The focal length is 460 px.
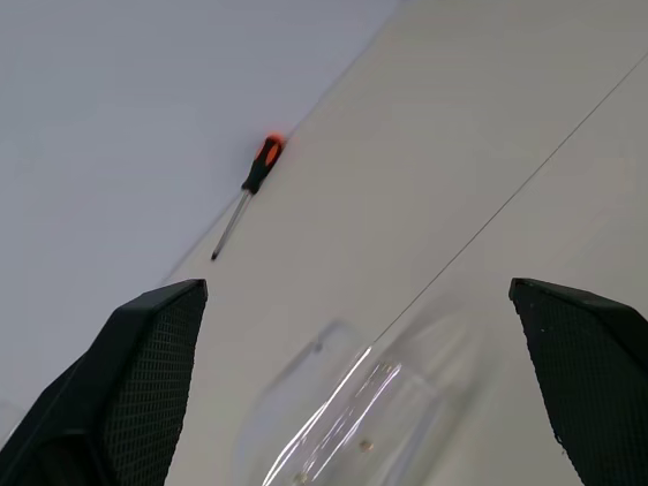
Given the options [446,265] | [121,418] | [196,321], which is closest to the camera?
[121,418]

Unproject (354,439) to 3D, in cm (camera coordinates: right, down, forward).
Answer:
(1.6, 10.5, 23.9)

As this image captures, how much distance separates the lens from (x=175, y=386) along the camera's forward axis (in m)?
0.080

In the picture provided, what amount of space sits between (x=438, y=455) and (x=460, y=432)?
0.048ft

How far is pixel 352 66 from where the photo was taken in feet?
1.977

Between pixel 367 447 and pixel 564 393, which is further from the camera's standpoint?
pixel 367 447

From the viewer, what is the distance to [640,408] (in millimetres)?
63

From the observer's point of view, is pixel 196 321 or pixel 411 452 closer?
pixel 196 321

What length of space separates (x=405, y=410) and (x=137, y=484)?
7.43 inches

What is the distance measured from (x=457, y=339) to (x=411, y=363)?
1.14 inches

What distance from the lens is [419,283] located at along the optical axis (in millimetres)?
285

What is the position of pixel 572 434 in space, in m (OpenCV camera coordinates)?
(0.043, 0.033, 0.078)

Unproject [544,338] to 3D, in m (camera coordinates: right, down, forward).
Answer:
(0.043, 0.019, 0.089)

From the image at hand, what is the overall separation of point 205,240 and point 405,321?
38.4 cm

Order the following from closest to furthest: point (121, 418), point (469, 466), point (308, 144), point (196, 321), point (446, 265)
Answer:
1. point (121, 418)
2. point (196, 321)
3. point (469, 466)
4. point (446, 265)
5. point (308, 144)

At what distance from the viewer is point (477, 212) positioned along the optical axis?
29.1 cm

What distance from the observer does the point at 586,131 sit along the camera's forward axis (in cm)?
27.4

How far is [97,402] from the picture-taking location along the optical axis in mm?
57

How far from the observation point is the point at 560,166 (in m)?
0.270

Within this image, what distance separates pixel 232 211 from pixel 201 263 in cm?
7.9

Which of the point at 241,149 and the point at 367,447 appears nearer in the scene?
the point at 367,447

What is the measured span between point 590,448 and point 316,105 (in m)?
0.580

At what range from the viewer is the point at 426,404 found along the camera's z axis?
0.226m
